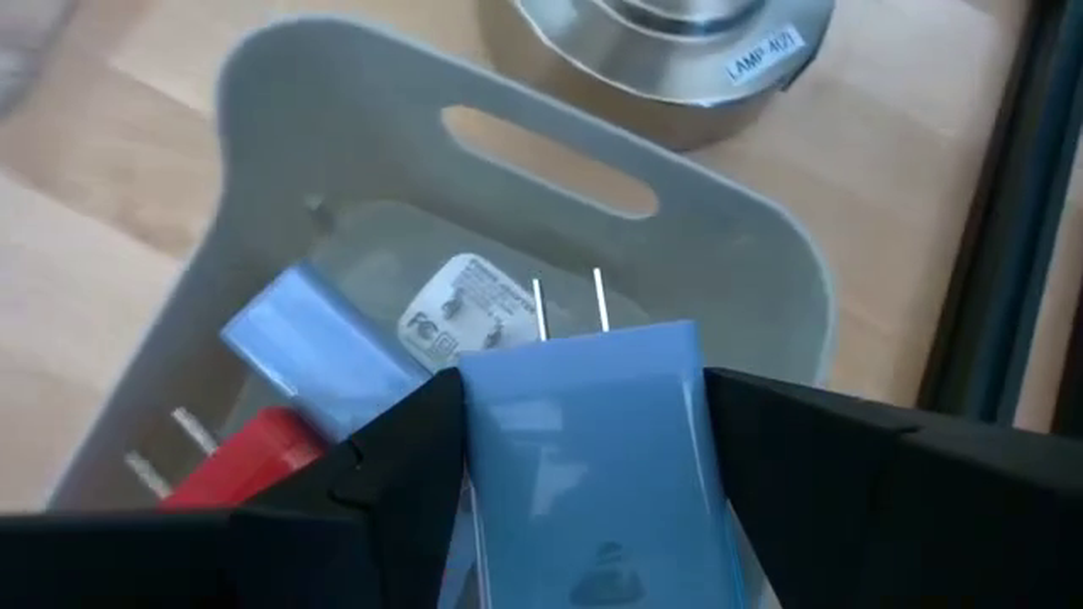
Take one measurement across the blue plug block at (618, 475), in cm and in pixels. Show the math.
Real size: about 4.0 cm
Opposite edges: (476, 493), (715, 463)
Size in pixels = sqrt((715 - 476)^2 + (493 - 463)^2) = 241 px
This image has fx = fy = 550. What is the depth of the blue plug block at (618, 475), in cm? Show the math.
Depth = focal length * real size / size in pixels = 550 * 4.0 / 241 = 9.1 cm
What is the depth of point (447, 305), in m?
0.144
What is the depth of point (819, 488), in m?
0.069
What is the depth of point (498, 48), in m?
0.206
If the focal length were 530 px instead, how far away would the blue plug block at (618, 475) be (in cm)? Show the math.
Depth = focal length * real size / size in pixels = 530 * 4.0 / 241 = 8.8 cm
